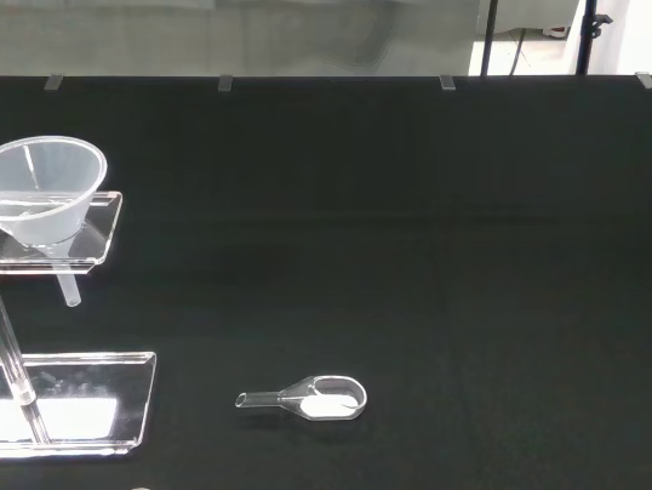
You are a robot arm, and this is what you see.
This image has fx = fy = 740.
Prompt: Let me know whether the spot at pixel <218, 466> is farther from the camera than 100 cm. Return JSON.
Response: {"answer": false}

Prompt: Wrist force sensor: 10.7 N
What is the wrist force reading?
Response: The wrist force sensor reads 10.7 N.

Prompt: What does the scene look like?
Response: A black surface fills most of the view, with a small clear scoop-like item lying on it. On the left, a translucent funnel sits in a clear stand with a flat base. A pale grey area and some dark poles are visible at the top.

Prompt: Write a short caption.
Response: A translucent funnel in a clear stand beside a small transparent scoop on a black surface.

